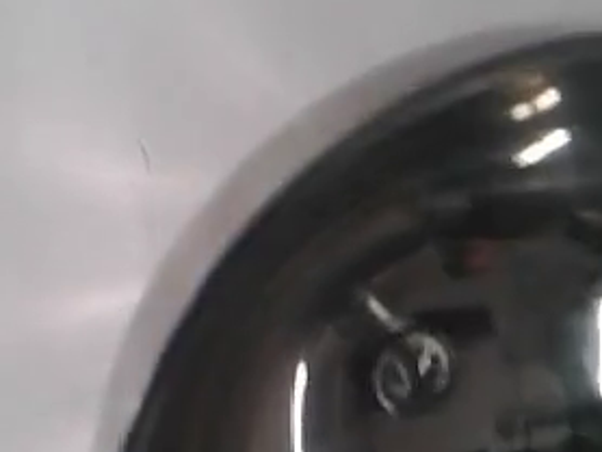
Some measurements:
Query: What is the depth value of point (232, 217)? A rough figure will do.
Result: 18 centimeters.
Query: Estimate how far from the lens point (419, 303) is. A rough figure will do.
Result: 18 centimeters.
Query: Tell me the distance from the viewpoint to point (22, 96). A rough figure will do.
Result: 16 centimeters.
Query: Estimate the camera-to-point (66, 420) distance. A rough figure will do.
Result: 18 centimeters.
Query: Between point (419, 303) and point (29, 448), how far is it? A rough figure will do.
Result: 7 centimeters.
